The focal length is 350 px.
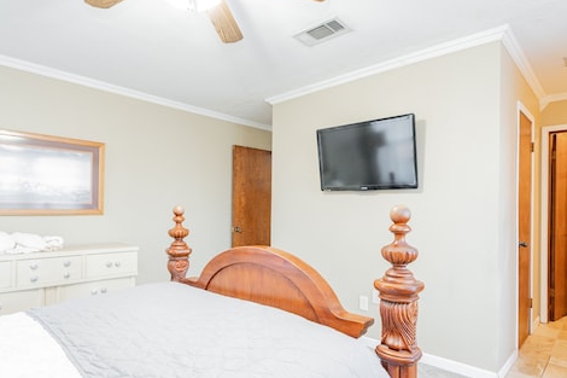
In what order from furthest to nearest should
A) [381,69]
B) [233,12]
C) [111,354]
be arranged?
[381,69] > [233,12] > [111,354]

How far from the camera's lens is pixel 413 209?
8.85 ft

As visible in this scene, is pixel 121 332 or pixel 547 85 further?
pixel 547 85

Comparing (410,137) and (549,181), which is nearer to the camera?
(410,137)

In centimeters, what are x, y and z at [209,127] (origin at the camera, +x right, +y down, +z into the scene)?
(-91, -75, 446)

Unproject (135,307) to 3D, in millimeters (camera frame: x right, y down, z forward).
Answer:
(-612, 494, 1465)

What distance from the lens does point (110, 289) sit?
317cm

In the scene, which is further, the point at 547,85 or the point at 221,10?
the point at 547,85

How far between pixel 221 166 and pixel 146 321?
3335 millimetres

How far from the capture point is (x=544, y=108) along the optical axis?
364 cm

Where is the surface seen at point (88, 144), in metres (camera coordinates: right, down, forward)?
(-1.84, -0.41, 3.45)

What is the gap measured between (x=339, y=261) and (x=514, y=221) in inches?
57.0

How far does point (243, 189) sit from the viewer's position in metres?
4.67

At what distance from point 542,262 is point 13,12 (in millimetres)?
4912

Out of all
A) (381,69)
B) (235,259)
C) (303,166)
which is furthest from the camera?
(303,166)

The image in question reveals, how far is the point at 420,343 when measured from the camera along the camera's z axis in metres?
2.61

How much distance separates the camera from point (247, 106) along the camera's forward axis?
14.0 ft

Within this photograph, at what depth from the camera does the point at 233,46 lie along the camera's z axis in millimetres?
2733

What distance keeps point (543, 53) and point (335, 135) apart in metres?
1.70

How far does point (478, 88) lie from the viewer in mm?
2425

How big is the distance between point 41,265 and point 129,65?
177 centimetres

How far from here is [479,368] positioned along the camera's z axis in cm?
230

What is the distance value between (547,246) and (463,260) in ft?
5.96
